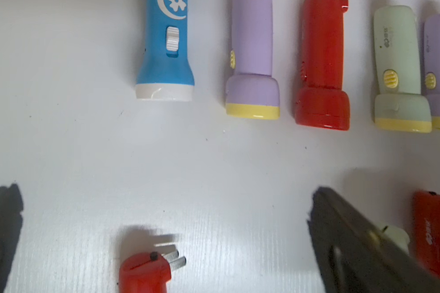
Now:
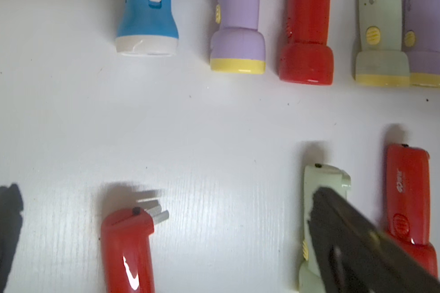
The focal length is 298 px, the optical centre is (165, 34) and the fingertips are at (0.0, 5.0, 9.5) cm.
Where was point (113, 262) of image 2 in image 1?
out of view
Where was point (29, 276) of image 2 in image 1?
out of view
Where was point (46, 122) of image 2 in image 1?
[69, 164]
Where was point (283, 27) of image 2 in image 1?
[298, 70]
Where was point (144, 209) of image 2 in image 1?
[161, 254]
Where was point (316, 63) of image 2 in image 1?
[332, 108]
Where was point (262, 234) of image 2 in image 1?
[283, 285]
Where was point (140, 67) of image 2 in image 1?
[159, 112]
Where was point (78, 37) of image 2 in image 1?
[100, 83]
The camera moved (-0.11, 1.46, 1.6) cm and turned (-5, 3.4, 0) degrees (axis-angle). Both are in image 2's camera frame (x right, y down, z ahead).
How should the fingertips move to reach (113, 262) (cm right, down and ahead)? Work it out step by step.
In image 1: out of view, so can't triangulate
Depth ~ 22.2 cm
Right of the camera ~ -3.9 cm
Down from the camera ~ 15.9 cm
Offset = (right, down, depth) - fingertips = (-3.9, 15.9, 22.2) - (0.0, 5.0, 9.5) = (-3.9, 10.9, 12.7) cm
If I closed now, would that point be between the fingertips? no
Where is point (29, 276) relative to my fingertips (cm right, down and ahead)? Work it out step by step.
In image 1: out of view, so can't triangulate
Depth ~ 21.9 cm
Right of the camera ~ -10.0 cm
Down from the camera ~ 16.7 cm
Offset = (right, down, depth) - fingertips = (-10.0, 16.7, 21.9) - (0.0, 5.0, 9.5) = (-10.0, 11.7, 12.4) cm
If I closed now, would that point be between the fingertips? no
